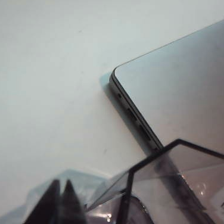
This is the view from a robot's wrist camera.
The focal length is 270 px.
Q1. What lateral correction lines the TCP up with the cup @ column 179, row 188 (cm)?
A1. 8.1 cm to the right, approximately.

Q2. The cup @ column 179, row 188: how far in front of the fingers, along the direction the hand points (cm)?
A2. 8.6 cm in the pointing direction.

